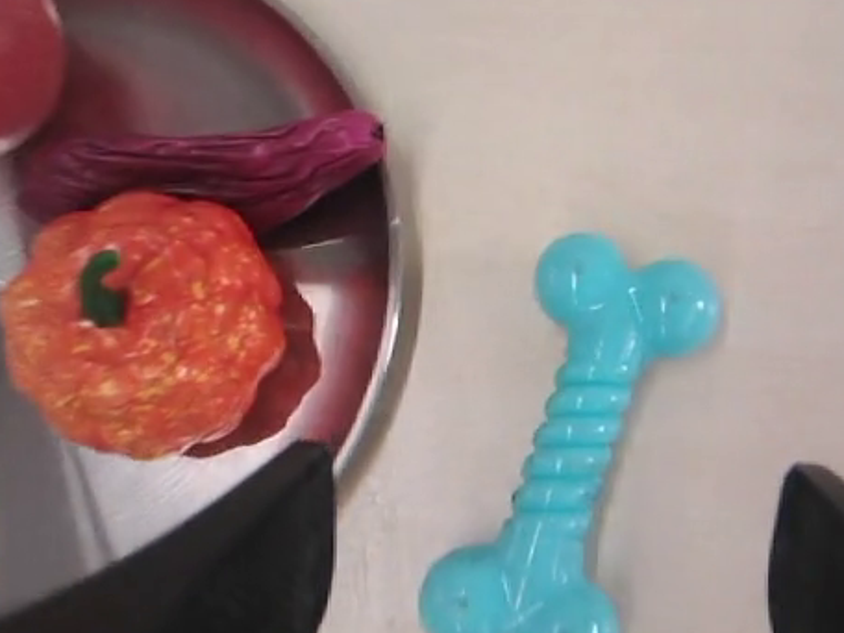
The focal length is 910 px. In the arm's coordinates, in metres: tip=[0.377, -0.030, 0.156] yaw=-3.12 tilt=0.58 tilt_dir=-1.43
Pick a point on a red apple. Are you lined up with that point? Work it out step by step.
Red apple: pixel (6, 49)
Going straight down, the gripper lands at: (572, 517)
Gap right in the picture ≈ -0.170 m
Gap up in the picture ≈ 0.136 m
Picture right, in the arm's axes = (cos(yaw), sin(yaw)) = (cos(-3.12), sin(-3.12)) = (-1.000, -0.022)
Picture up, in the arm's axes = (-sin(yaw), cos(yaw)) = (0.022, -1.000)
Move = gap right × picture right + gap up × picture up = -0.170 × (-1.000, -0.022) + 0.136 × (0.022, -1.000) = (0.173, -0.132) m
New position = tip + move = (0.377, -0.030) + (0.173, -0.132) = (0.550, -0.162) m
Length of the move = √(0.173² + (-0.132)²) = 0.218 m
Lined up (within 0.02 m)? 0.218 ≥ 0.02, so no
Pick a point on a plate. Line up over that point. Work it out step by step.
Plate: pixel (182, 49)
Going straight down, the gripper lands at: (572, 517)
Gap right in the picture ≈ -0.139 m
Gap up in the picture ≈ 0.158 m
Picture right, in the arm's axes = (cos(yaw), sin(yaw)) = (cos(-3.12), sin(-3.12)) = (-1.000, -0.022)
Picture up, in the arm's axes = (-sin(yaw), cos(yaw)) = (0.022, -1.000)
Move = gap right × picture right + gap up × picture up = -0.139 × (-1.000, -0.022) + 0.158 × (0.022, -1.000) = (0.142, -0.155) m
New position = tip + move = (0.377, -0.030) + (0.142, -0.155) = (0.519, -0.185) m
Length of the move = √(0.142² + (-0.155)²) = 0.210 m
Already lined up (within 0.02 m)? 0.210 ≥ 0.02, so no
